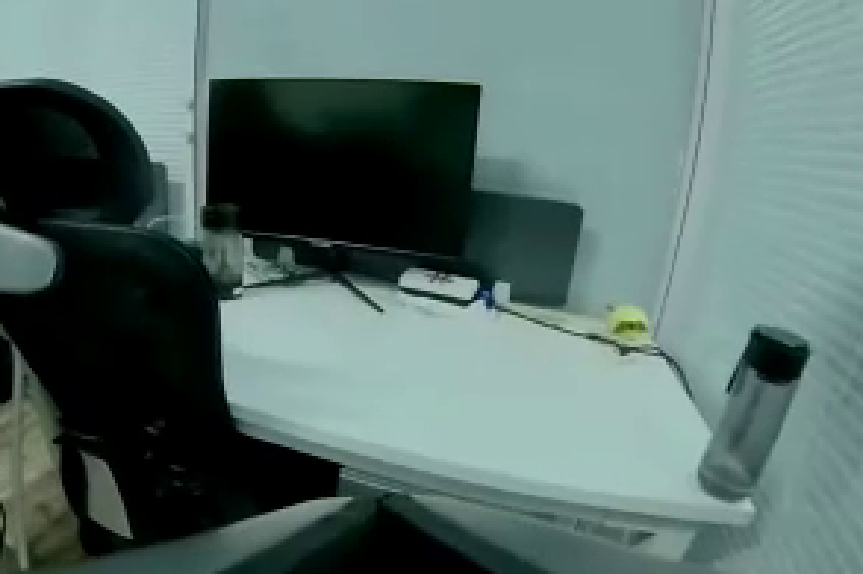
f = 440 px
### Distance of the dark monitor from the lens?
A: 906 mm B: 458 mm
A: 906 mm

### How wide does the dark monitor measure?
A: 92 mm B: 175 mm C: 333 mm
C: 333 mm

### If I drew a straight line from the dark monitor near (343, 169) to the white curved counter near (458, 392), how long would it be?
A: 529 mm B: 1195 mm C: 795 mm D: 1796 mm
A: 529 mm

